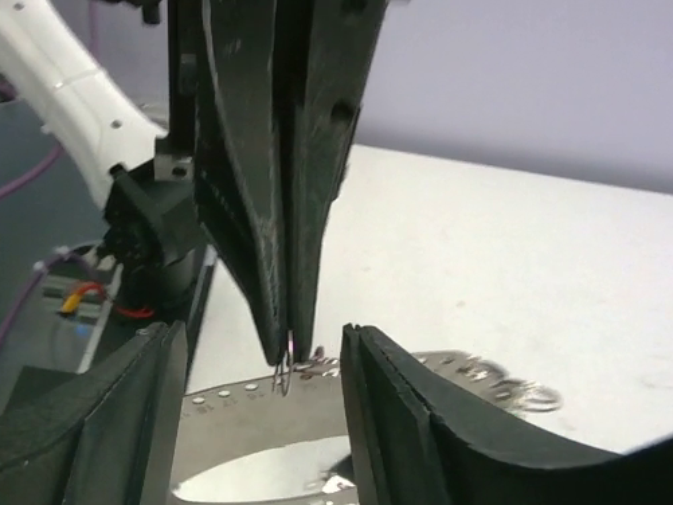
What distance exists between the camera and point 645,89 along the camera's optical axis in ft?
2.270

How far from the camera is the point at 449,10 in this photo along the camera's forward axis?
0.625 meters

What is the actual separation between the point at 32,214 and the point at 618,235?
64.5 centimetres

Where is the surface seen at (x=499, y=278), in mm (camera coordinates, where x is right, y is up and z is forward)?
(166, -27, 623)

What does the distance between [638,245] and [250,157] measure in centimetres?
63.9

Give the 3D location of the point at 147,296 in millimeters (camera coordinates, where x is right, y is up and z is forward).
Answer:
(-164, -38, 489)

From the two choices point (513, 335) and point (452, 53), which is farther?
point (452, 53)

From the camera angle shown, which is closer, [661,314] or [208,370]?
[208,370]

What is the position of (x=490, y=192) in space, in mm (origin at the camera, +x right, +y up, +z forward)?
(180, 70, 714)

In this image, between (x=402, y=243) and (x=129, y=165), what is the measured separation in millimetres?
311

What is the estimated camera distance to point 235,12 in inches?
6.51

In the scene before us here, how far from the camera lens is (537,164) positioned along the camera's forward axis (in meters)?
0.776

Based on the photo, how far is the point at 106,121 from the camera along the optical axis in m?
0.423

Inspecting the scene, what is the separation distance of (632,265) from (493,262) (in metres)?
0.162

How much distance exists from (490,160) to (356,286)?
30.2cm

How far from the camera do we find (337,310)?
55.3cm

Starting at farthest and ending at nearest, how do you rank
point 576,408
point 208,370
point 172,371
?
point 576,408, point 208,370, point 172,371

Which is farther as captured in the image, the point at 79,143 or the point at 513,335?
the point at 513,335

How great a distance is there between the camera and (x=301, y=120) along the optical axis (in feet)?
0.593

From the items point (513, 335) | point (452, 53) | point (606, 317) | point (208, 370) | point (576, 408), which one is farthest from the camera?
point (452, 53)

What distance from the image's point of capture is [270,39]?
0.171 m

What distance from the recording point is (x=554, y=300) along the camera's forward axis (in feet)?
2.022

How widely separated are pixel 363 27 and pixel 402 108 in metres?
0.554
